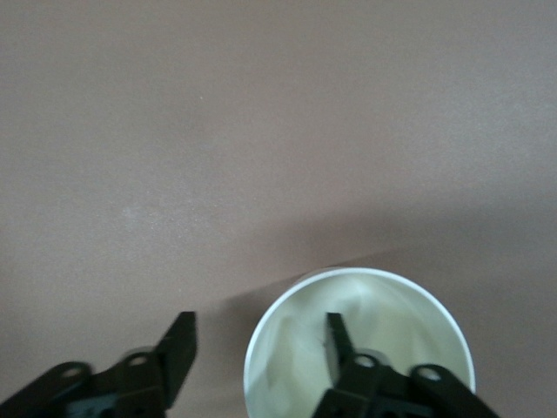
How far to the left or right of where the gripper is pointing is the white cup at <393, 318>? 68 millimetres to the right
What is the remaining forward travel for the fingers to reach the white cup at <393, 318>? 8 millimetres
